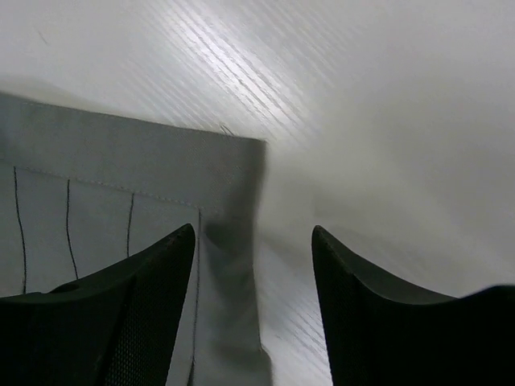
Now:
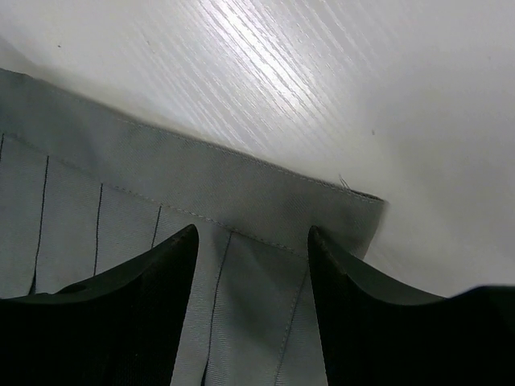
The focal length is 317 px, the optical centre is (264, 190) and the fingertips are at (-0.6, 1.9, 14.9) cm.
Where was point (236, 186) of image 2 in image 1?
[134, 150]
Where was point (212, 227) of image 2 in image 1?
[115, 192]
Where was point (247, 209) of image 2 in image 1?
[145, 170]
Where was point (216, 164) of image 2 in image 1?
[113, 132]
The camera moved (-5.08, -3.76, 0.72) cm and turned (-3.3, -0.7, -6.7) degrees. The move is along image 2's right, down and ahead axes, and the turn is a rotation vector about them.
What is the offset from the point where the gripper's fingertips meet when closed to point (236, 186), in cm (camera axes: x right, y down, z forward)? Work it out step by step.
In image 1: (134, 150)
Lens distortion: small
Without the rotation = (134, 150) rotated by (3.3, 0.7, 6.7) degrees = (144, 117)
Parallax in x = 144 - 236 = -92 px
Pixels from centre = 144 - 264 = -120 px
Depth = (focal length · move right - pixels from centre · move ahead) / parallax = (317 · (-5.08) - (-120) · 0.72) / (-92) = (-1610.36 - (-86.4)) / (-92) = -1523.96 / (-92) = 16.6 cm
Right of the camera = (x - centre x) · depth / focal length = (236 - 264) · 16.6 / 317 = -1.5 cm
Down from the camera = (y - centre y) · depth / focal length = (186 - 190) · 16.6 / 317 = -0.2 cm
Offset = (right, down, depth) - fingertips = (-1.5, -0.2, 16.6) - (-0.6, 1.9, 14.9) = (-0.9, -2.1, 1.7) cm
Between the fingers? no
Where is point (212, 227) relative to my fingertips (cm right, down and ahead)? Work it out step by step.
In image 1: (115, 192)
Lens distortion: small
Without the rotation = (115, 192) rotated by (3.3, 0.7, 6.7) degrees = (121, 157)
Parallax in x = 121 - 212 = -91 px
Pixels from centre = 121 - 264 = -143 px
Depth = (focal length · move right - pixels from centre · move ahead) / parallax = (317 · (-5.08) - (-143) · 0.72) / (-91) = (-1610.36 - (-102.96)) / (-91) = -1507.4 / (-91) = 16.6 cm
Right of the camera = (x - centre x) · depth / focal length = (212 - 264) · 16.6 / 317 = -2.7 cm
Down from the camera = (y - centre y) · depth / focal length = (227 - 190) · 16.6 / 317 = 1.9 cm
Offset = (right, down, depth) - fingertips = (-2.7, 1.9, 16.6) - (-0.6, 1.9, 14.9) = (-2.1, 0.0, 1.7) cm
Between the fingers? maybe
